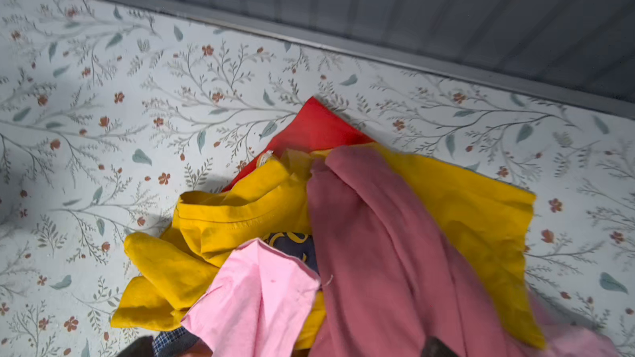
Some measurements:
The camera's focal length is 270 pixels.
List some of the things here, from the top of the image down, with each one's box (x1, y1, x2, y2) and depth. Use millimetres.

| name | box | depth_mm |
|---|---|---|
| red cloth | [223, 97, 375, 191] | 362 |
| yellow garment | [111, 144, 545, 349] | 336 |
| navy blue cloth | [263, 232, 318, 273] | 250 |

